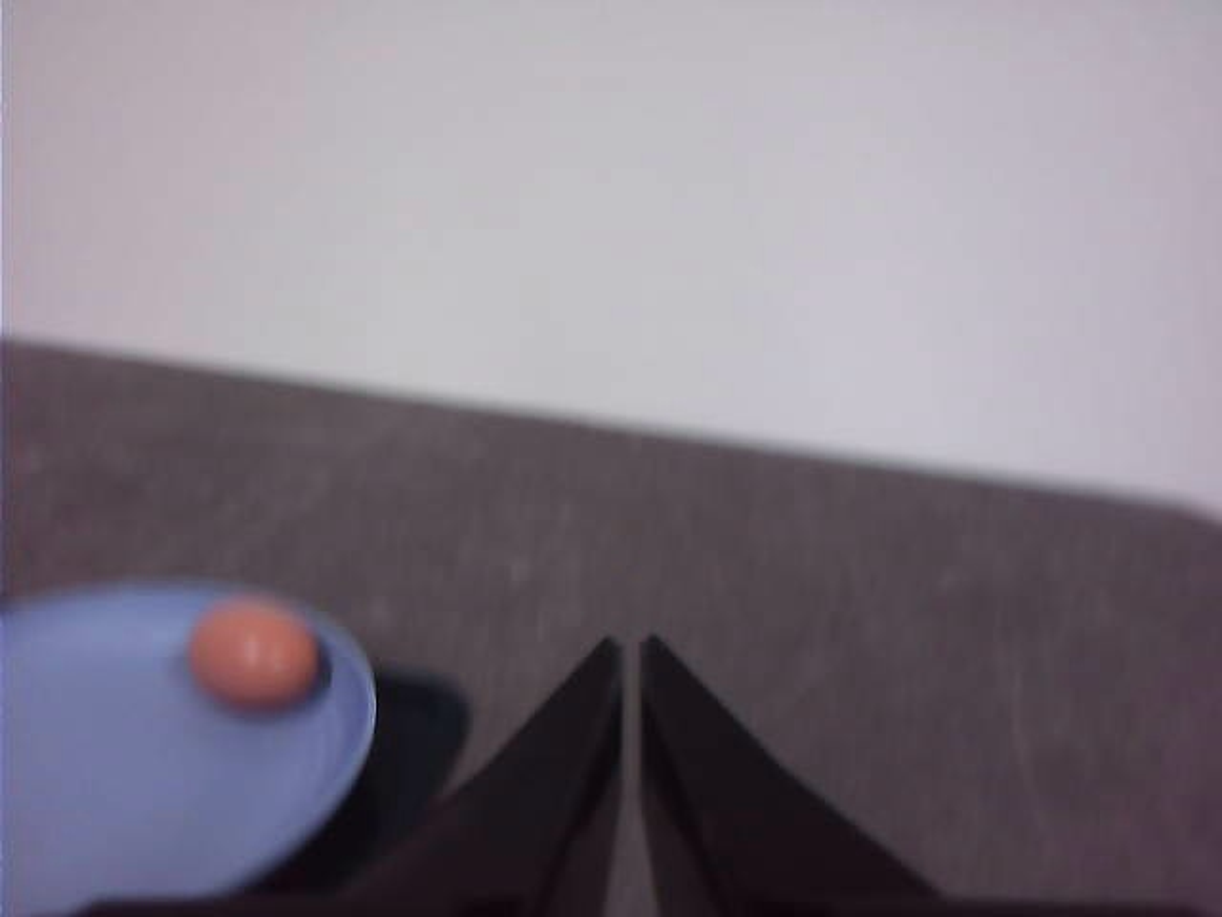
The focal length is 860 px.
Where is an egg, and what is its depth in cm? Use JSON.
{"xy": [252, 654], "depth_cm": 35.5}
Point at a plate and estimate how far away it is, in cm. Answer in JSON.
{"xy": [146, 791], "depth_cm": 32.8}
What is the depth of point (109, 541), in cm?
49.0
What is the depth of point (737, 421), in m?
0.756
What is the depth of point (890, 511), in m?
0.673
